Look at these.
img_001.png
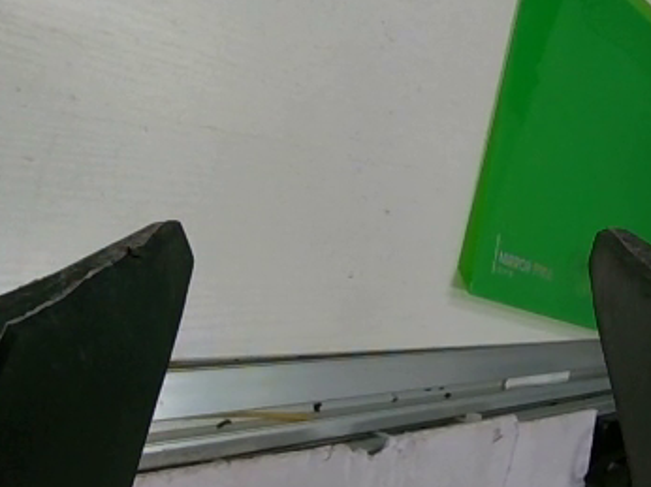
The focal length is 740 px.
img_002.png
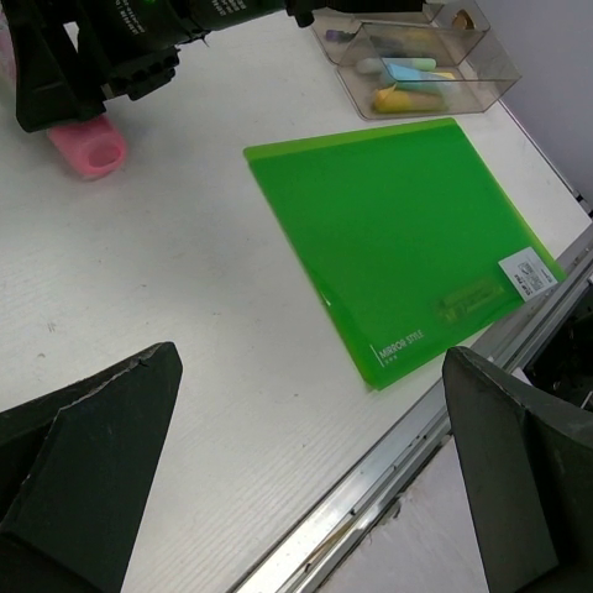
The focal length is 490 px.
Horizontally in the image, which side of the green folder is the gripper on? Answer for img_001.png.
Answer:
Left
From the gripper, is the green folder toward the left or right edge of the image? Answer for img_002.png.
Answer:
Right
